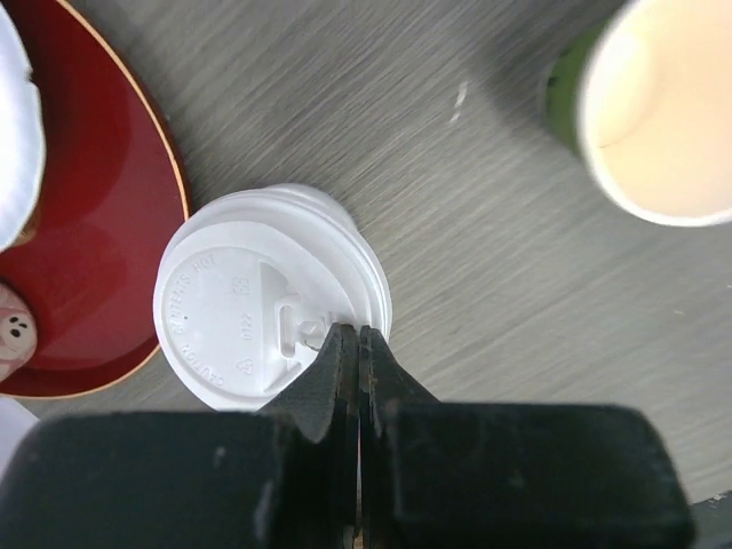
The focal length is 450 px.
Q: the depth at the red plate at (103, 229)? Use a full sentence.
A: From the viewpoint of this photo, the red plate at (103, 229) is 12.1 inches away.
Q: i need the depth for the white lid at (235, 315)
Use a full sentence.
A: The z-distance from the camera to the white lid at (235, 315) is 6.2 inches.
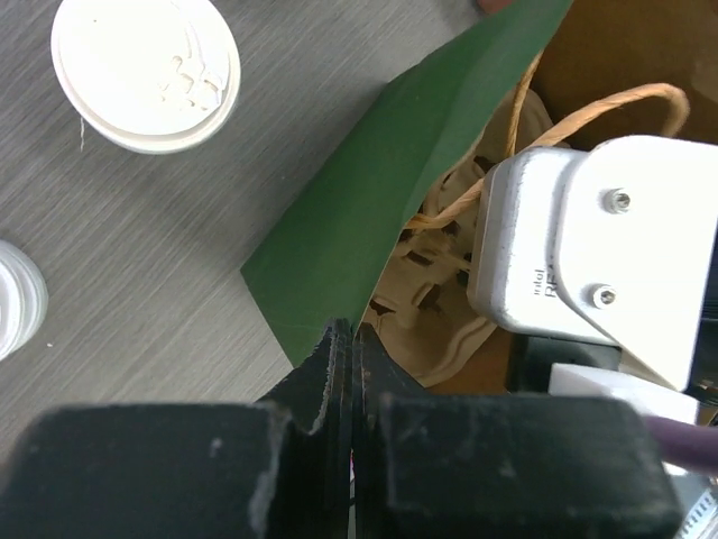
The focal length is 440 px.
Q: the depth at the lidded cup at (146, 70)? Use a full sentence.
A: From the viewpoint of this photo, the lidded cup at (146, 70) is 8.7 inches away.
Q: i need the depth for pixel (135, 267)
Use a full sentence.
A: The z-distance from the camera to pixel (135, 267) is 13.3 inches.
